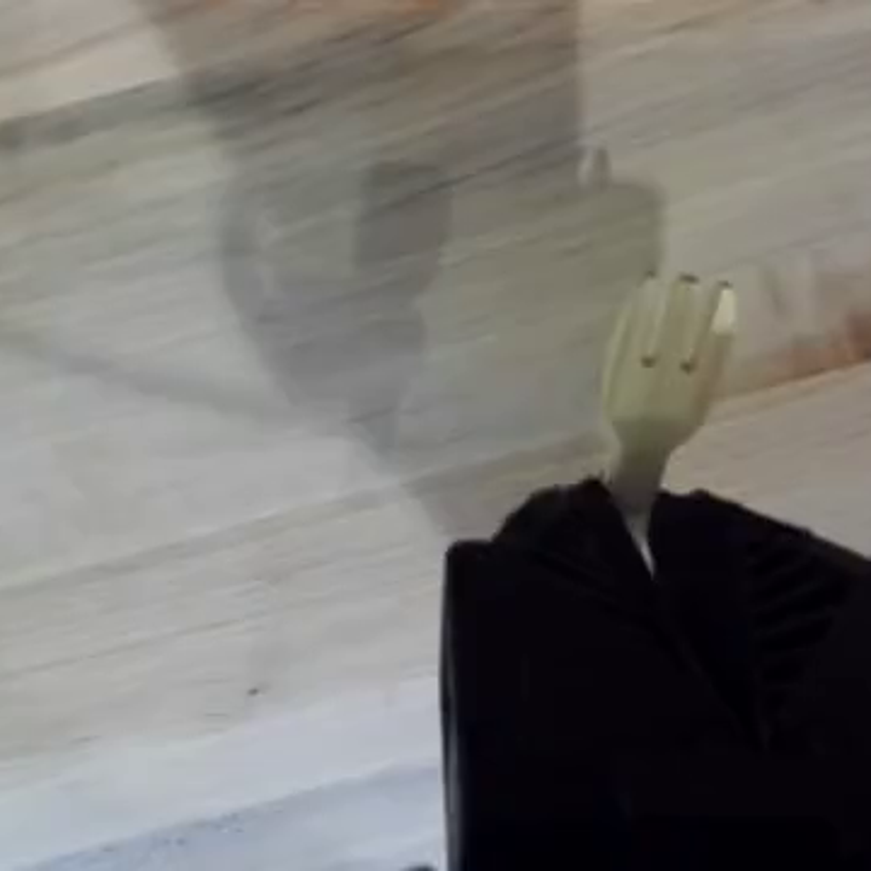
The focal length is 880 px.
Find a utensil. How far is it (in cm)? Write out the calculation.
Position in the image: (666, 366)
Edge pixels: (600, 377), (709, 409)
Apparent size = sqrt((709 - 600)**2 + (409 - 377)**2) = 114 px
Physical size ~ 2.5 cm
Depth = focal length * physical size / apparent size = 880 * 2.5 / 114 = 19.3 cm
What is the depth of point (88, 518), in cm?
28.6
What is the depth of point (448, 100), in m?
0.234
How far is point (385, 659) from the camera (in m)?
0.338
